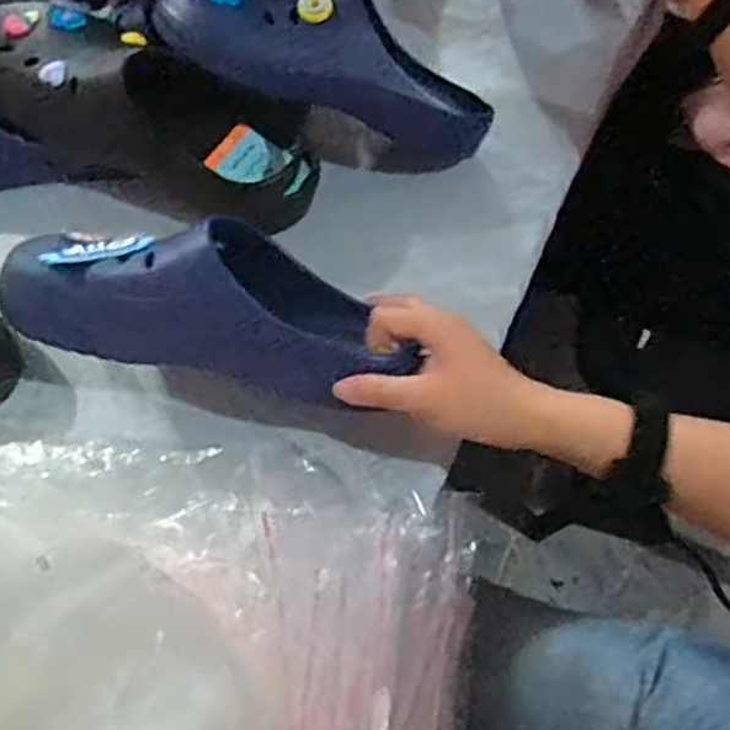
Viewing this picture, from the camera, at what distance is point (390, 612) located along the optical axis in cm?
46.6

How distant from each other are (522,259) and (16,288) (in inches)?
14.28

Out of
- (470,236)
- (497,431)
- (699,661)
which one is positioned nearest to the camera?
(497,431)

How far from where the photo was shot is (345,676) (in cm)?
46.4

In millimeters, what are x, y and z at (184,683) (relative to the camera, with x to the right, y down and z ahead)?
(-103, 181, 486)

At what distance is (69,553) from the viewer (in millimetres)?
504

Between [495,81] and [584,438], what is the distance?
1.250 ft

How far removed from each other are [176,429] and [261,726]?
20.3cm

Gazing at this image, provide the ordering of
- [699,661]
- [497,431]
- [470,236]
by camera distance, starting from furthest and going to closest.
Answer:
[470,236], [699,661], [497,431]

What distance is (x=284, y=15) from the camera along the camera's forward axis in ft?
1.902

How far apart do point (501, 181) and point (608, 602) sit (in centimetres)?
65.1

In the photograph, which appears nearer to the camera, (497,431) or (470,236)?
(497,431)

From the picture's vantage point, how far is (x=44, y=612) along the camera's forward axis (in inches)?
19.64

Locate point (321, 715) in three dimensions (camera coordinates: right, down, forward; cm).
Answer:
(-2.3, 19.2, 46.5)

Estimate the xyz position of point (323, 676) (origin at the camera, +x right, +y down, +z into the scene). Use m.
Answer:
(-0.022, 0.171, 0.466)

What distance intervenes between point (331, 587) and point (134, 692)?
13.2 centimetres

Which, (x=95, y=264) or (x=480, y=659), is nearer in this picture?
(x=95, y=264)

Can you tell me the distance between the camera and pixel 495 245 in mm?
642

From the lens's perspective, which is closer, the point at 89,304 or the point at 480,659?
the point at 89,304

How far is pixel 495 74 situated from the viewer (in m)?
0.706

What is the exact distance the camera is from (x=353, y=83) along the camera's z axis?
0.603 metres

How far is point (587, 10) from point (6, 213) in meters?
0.547

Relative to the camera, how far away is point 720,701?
0.529 metres
